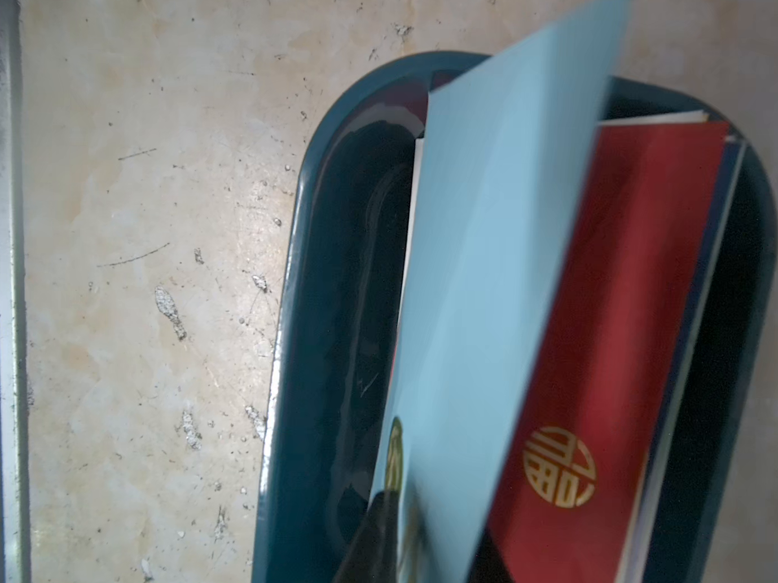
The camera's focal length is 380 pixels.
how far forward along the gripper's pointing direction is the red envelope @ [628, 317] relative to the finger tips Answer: Roughly 3.4 cm.
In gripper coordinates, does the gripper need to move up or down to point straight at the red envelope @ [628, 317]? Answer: Up.
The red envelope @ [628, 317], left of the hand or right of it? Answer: Right!
